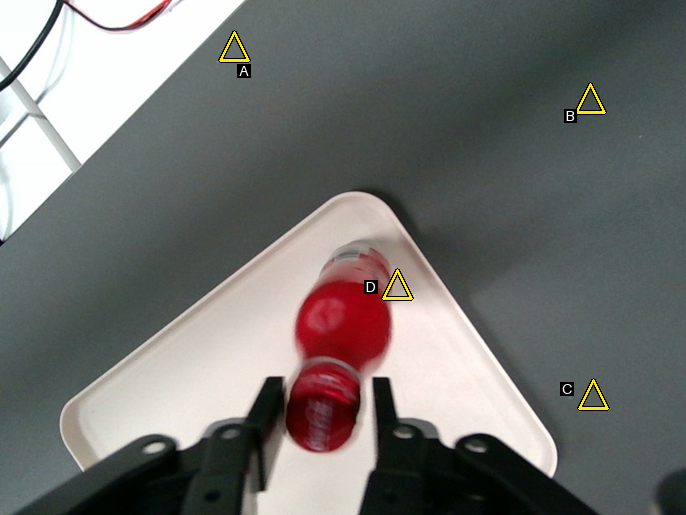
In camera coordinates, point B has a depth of 273 millimeters.
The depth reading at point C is 293 millimeters.
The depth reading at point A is 310 millimeters.
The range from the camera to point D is 306 millimeters.
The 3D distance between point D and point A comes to 217 millimeters.
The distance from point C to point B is 205 millimeters.
